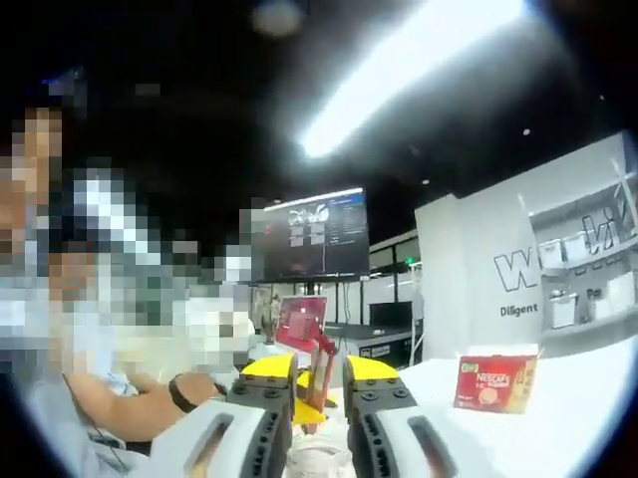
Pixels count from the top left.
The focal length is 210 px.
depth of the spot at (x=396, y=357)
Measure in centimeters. 238.6 centimeters
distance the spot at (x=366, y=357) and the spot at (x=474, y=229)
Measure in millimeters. 2176 millimeters
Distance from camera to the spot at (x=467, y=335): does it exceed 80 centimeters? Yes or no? Yes
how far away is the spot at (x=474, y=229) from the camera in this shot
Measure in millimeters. 2297 millimeters
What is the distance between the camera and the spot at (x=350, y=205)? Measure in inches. 30.6 inches
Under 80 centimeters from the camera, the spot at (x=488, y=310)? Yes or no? No
